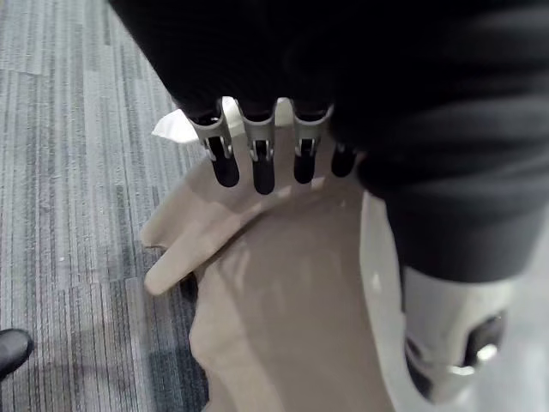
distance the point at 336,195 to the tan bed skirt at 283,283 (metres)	0.096
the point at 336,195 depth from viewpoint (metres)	0.218
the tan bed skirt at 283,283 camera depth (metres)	0.243
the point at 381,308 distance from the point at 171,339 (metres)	0.543
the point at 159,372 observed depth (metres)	0.518
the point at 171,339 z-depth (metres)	0.547
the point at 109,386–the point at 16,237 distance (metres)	0.324
